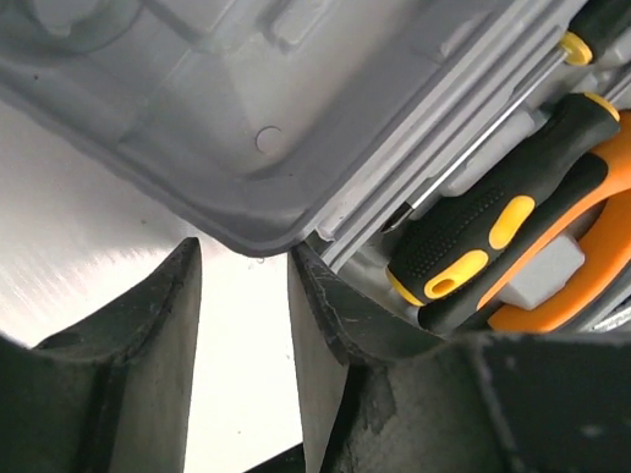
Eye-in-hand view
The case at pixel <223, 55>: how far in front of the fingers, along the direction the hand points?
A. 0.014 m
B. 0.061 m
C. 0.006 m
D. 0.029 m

D.

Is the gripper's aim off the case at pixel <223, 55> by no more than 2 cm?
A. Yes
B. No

B.

